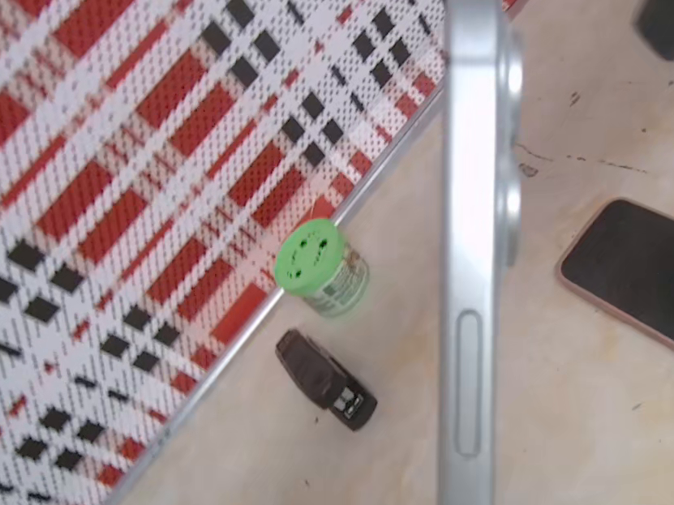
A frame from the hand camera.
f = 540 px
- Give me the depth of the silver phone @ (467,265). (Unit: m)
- 0.065 m.
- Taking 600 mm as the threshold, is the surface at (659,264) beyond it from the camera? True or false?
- false
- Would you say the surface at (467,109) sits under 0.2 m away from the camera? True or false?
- true
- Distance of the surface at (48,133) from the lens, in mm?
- 487 mm, roughly.
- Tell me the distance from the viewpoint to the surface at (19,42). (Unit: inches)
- Estimated at 18.1 in.
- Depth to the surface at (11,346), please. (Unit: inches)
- 20.6 in, roughly.
